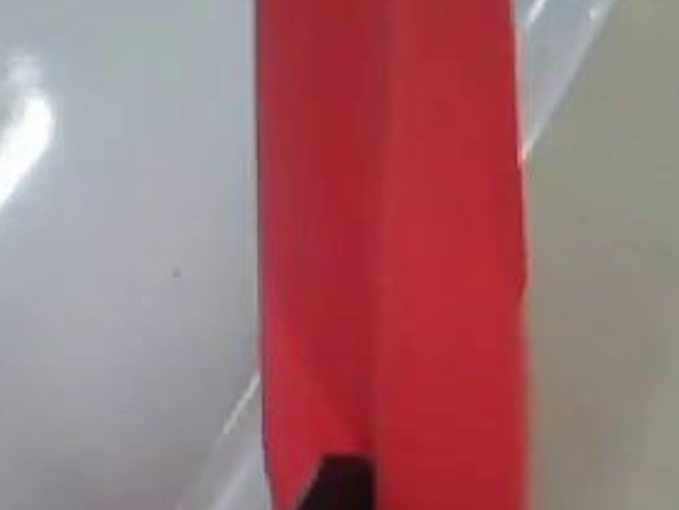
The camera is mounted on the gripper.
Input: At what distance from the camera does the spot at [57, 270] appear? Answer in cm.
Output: Roughly 21.9 cm from the viewpoint.
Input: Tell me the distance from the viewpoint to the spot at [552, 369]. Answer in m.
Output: About 0.237 m from the camera.
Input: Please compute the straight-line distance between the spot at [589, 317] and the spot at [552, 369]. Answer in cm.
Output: The distance is about 1.3 cm.
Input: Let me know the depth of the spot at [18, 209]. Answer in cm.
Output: Maybe 21.9 cm.
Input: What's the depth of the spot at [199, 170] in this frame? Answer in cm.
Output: It's about 22.6 cm away.
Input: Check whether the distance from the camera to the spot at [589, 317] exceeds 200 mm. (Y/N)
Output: Y
